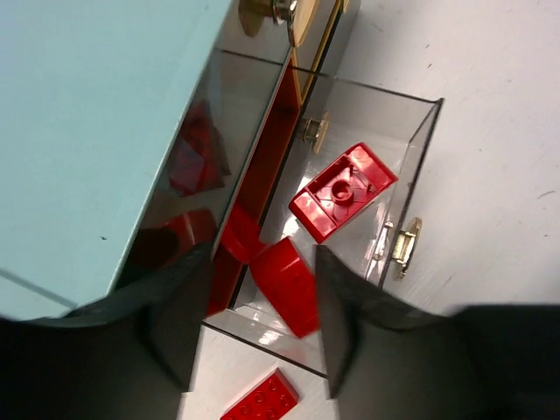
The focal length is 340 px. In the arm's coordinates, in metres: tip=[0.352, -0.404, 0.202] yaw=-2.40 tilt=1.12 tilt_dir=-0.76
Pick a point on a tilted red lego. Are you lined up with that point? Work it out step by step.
Tilted red lego: pixel (287, 284)
Where the gripper would land if lowered vertically: (282, 266)
Offset right in the image ~ 0.003 m
Offset up in the image ~ -0.011 m
Image right, in the arm's axes = (cos(yaw), sin(yaw)) = (cos(-2.40), sin(-2.40)) = (-0.737, -0.675)
Image up, in the arm's axes = (-sin(yaw), cos(yaw)) = (0.675, -0.737)
Move = offset right * image right + offset up * image up = 0.003 * (-0.737, -0.675) + (-0.011) * (0.675, -0.737) = (-0.010, 0.006) m
New position = tip + move = (0.352, -0.404) + (-0.010, 0.006) = (0.342, -0.398) m
Length of the move = sqrt((-0.010)**2 + 0.006**2) = 0.012 m
Lined up (within 0.02 m)? 0.012 < 0.02, so yes
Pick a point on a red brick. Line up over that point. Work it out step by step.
Red brick: pixel (261, 401)
Where the gripper would land if lowered vertically: (282, 266)
Offset right in the image ~ -0.029 m
Offset up in the image ~ -0.108 m
Image right, in the arm's axes = (cos(yaw), sin(yaw)) = (cos(-2.40), sin(-2.40)) = (-0.737, -0.675)
Image up, in the arm's axes = (-sin(yaw), cos(yaw)) = (0.675, -0.737)
Move = offset right * image right + offset up * image up = -0.029 * (-0.737, -0.675) + (-0.108) * (0.675, -0.737) = (-0.052, 0.099) m
New position = tip + move = (0.352, -0.404) + (-0.052, 0.099) = (0.300, -0.305) m
Length of the move = sqrt((-0.052)**2 + 0.099**2) = 0.112 m
Lined up already (within 0.02 m)? 0.112 >= 0.02, so no
